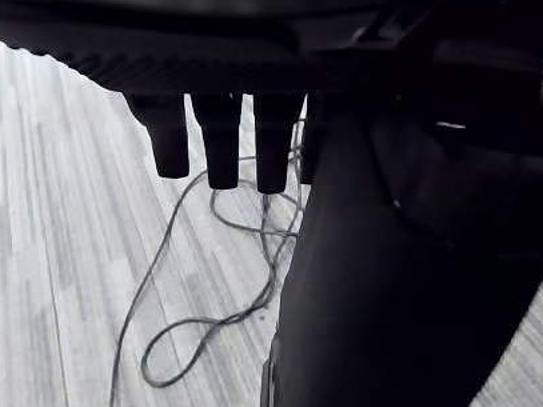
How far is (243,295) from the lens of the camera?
651 millimetres

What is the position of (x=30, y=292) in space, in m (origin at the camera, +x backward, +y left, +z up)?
(-0.783, 0.463, -0.172)

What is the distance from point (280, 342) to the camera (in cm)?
8.5

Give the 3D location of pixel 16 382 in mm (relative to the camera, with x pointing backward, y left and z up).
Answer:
(-681, 427, -299)

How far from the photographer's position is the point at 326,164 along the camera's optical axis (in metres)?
0.066

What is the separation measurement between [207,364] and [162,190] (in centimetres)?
38.2

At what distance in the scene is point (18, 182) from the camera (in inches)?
38.41

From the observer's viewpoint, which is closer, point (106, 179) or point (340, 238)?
point (340, 238)

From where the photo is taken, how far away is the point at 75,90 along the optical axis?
1114 millimetres

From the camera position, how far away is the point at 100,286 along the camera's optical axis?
29.27 inches

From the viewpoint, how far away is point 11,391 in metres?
0.674

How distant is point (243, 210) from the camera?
751mm

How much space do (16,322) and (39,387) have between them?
0.499 ft

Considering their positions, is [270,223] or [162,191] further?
[162,191]

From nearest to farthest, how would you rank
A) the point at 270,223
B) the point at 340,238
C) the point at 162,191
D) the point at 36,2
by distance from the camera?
1. the point at 36,2
2. the point at 340,238
3. the point at 270,223
4. the point at 162,191

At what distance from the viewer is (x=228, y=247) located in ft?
2.340

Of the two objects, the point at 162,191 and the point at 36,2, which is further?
the point at 162,191

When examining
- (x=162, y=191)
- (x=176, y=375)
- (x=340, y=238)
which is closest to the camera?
(x=340, y=238)

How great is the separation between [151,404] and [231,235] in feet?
0.960

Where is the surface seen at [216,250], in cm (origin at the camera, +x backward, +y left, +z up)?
(-71.6, 9.8, -8.3)

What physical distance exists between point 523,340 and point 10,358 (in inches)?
31.94
